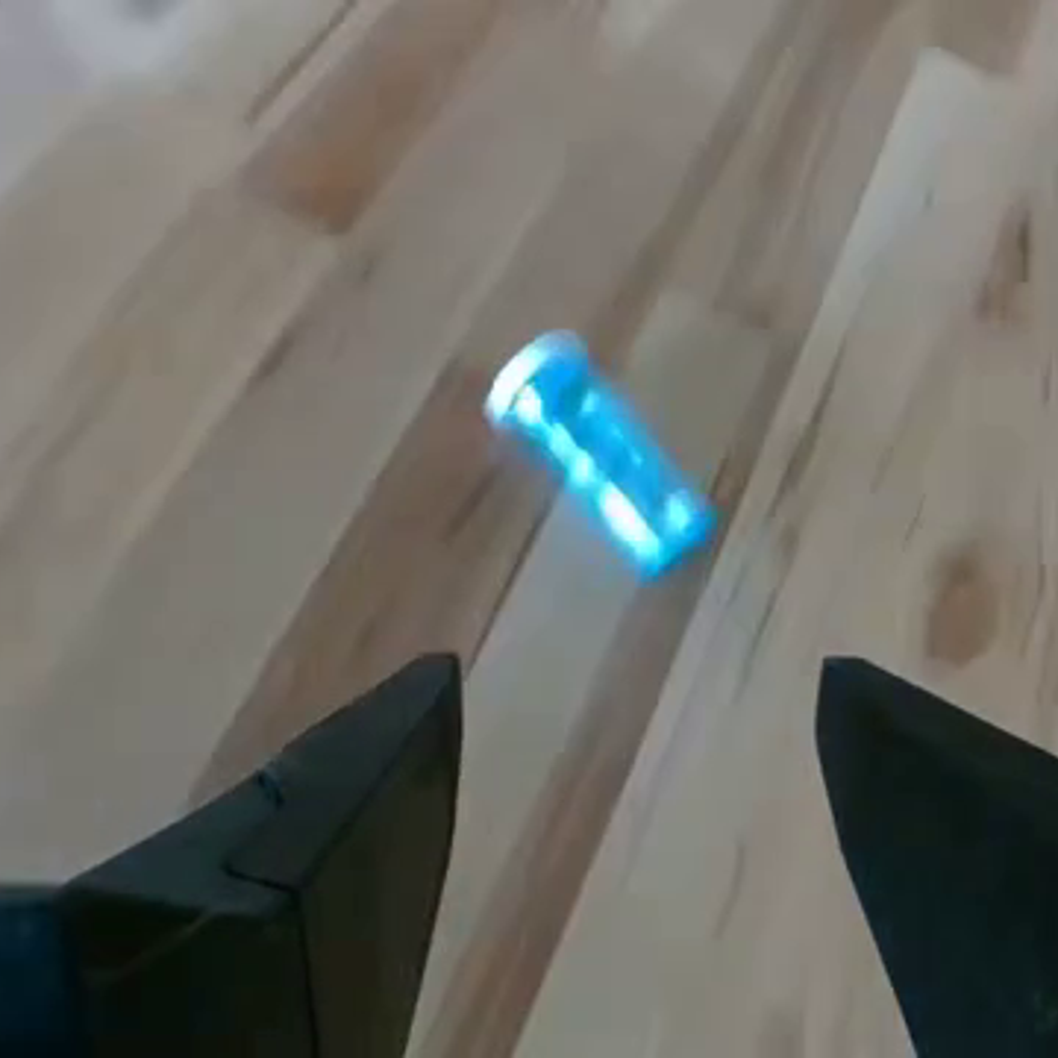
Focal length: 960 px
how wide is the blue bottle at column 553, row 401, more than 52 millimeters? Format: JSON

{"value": false}

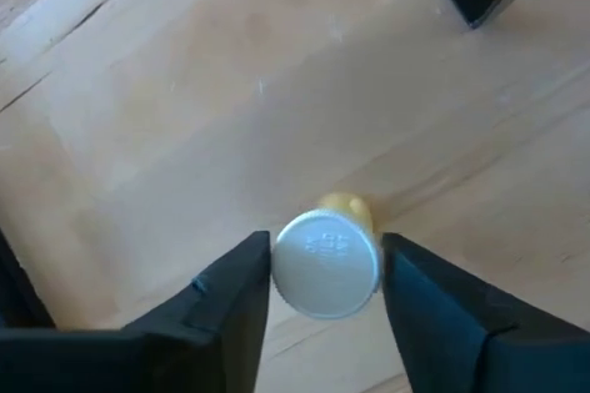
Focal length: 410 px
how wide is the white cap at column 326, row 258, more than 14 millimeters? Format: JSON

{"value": true}

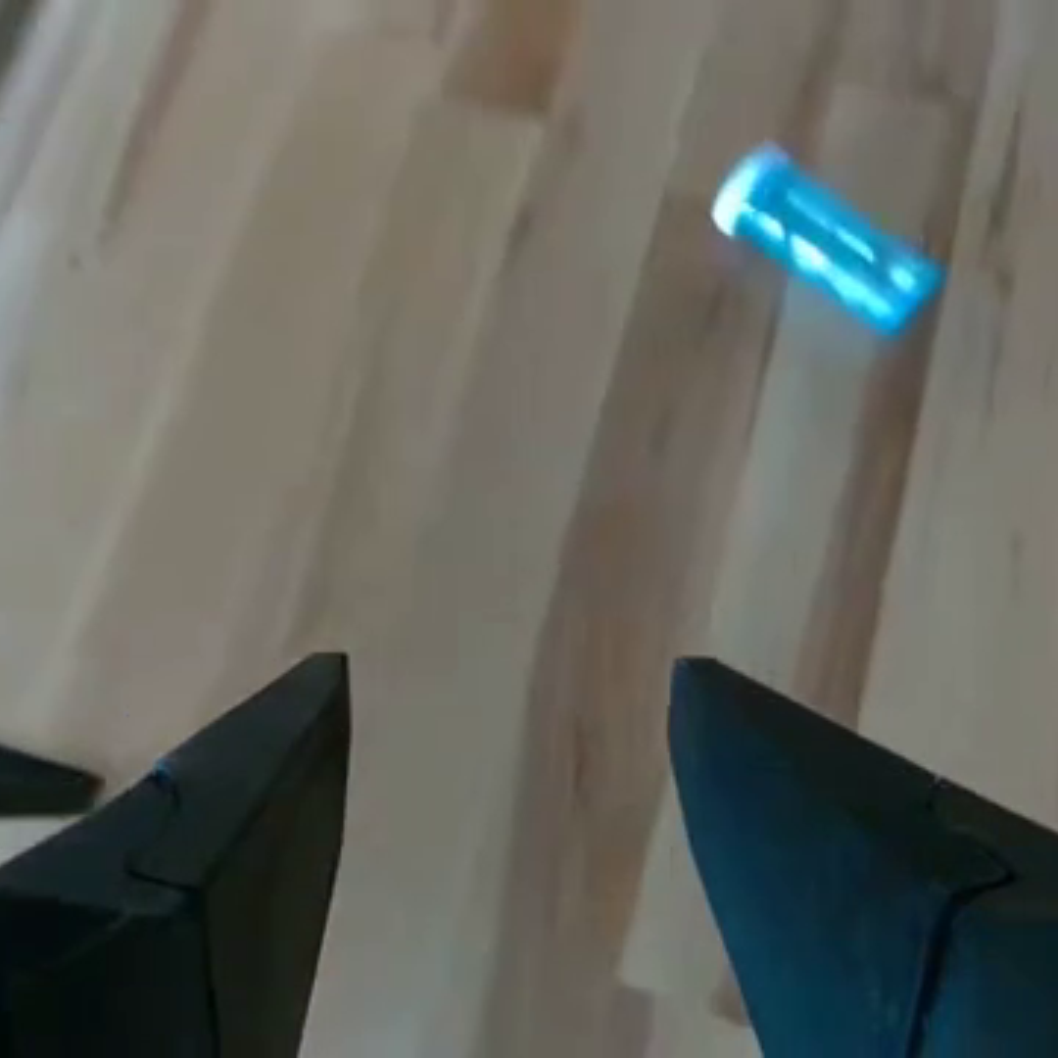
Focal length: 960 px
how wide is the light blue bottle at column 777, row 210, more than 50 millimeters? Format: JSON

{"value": false}

